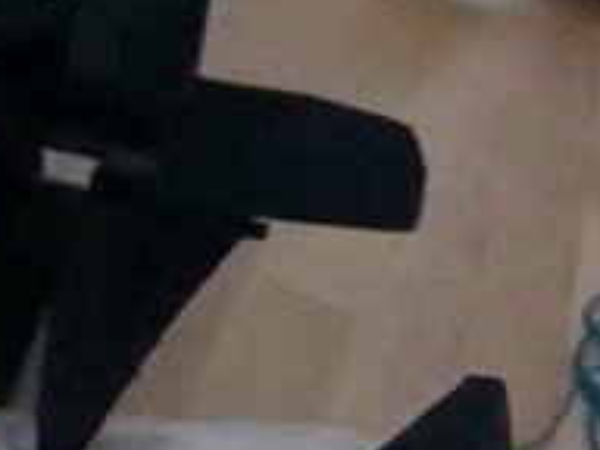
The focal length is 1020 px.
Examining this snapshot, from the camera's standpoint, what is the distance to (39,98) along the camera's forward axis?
0.789ft

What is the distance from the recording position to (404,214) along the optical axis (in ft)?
0.800

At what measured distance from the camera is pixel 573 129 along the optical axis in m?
0.487

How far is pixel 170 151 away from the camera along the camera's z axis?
24.0cm

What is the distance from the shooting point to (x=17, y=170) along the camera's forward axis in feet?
0.967

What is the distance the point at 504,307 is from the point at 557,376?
0.035 m

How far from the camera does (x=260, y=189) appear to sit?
23.2 cm

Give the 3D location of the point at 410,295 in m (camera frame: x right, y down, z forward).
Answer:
(0.042, 0.027, 0.386)

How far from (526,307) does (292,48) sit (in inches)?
5.91

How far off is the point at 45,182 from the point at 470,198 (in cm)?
18.8

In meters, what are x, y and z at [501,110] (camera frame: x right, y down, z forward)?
(0.095, -0.054, 0.476)

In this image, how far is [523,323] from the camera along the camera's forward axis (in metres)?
0.396

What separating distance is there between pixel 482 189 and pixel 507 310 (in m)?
0.065

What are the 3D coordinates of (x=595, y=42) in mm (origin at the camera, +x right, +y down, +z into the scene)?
(162, -102, 544)

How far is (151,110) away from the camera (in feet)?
0.798

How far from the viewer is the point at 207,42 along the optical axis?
1.411 ft
